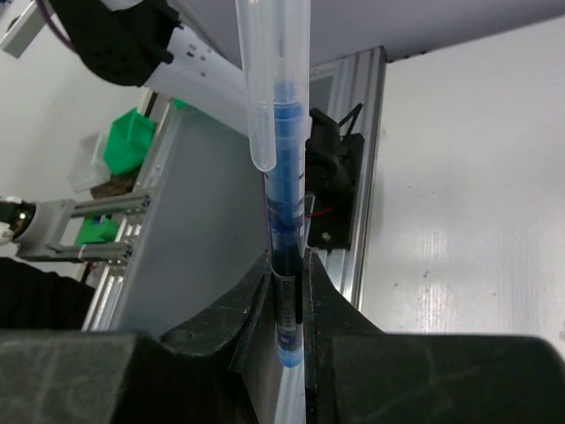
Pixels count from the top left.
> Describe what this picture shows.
Black gripper fingers hold a blue pen with a translucent cap beside a white surface, with a robot arm, metal rails and green bins in the background.
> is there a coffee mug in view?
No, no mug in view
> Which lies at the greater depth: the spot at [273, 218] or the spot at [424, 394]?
spot at [273, 218]
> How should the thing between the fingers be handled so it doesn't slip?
Steady, gentle grip around the barrel
